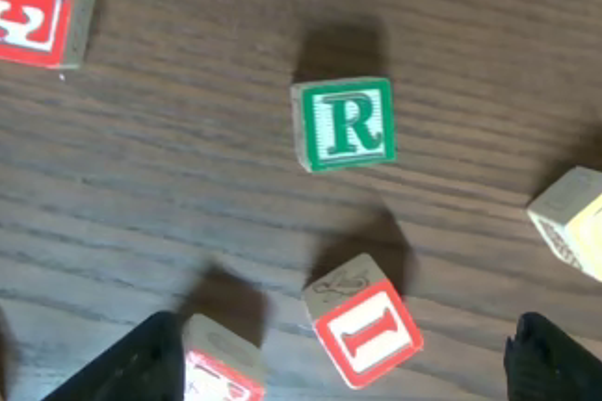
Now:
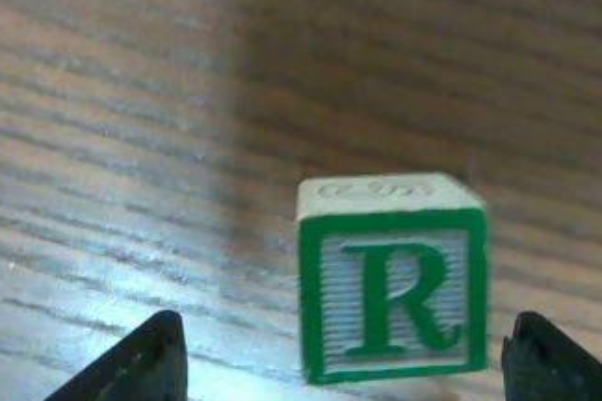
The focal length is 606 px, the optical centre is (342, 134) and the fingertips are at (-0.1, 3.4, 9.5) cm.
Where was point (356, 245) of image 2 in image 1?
[329, 99]
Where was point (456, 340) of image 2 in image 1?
[378, 141]
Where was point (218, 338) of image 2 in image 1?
[250, 176]
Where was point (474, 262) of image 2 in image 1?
[385, 104]
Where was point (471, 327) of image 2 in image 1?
[385, 134]
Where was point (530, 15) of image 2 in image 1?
out of view
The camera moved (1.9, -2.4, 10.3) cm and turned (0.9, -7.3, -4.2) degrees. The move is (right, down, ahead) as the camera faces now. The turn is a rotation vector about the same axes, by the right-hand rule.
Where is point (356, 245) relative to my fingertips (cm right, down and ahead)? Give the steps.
Same point in image 1: (329, 99)
Lens distortion: small
Corrected for the turn = (329, 99) rotated by (-0.9, 7.3, 4.2) degrees = (409, 110)
Shift in y = 110 - 245 = -135 px
Pixels from centre = 110 - 134 = -24 px
Depth = (focal length * move down - pixels from centre * move ahead) / shift = (606 * (-2.4) - (-24) * 10.3) / (-135) = (-1454.4 - (-247.2)) / (-135) = -1207.2 / (-135) = 8.9 cm
Right of the camera = (x - centre x) * depth / focal length = (356 - 342) * 8.9 / 606 = 0.2 cm
Down from the camera = (y - centre y) * depth / focal length = (245 - 134) * 8.9 / 606 = 1.6 cm
From the fingertips = (right, down, depth) - fingertips = (0.2, 1.6, 8.9) - (-0.1, 3.4, 9.5) = (0.3, -1.8, -0.6) cm
Is that point where the fingertips would close? no
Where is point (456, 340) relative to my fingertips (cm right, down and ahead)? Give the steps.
Same point in image 1: (378, 141)
Lens distortion: small
Corrected for the turn = (378, 141) rotated by (-0.9, 7.3, 4.2) degrees = (455, 156)
Shift in y = 156 - 340 = -184 px
Pixels from centre = 156 - 134 = 22 px
Depth = (focal length * move down - pixels from centre * move ahead) / shift = (606 * (-2.4) - 22 * 10.3) / (-184) = (-1454.4 - 226.6) / (-184) = -1681 / (-184) = 9.1 cm
Right of the camera = (x - centre x) * depth / focal length = (456 - 342) * 9.1 / 606 = 1.7 cm
Down from the camera = (y - centre y) * depth / focal length = (340 - 134) * 9.1 / 606 = 3.1 cm
From the fingertips = (right, down, depth) - fingertips = (1.7, 3.1, 9.1) - (-0.1, 3.4, 9.5) = (1.8, -0.3, -0.4) cm
Is that point where the fingertips would close? yes
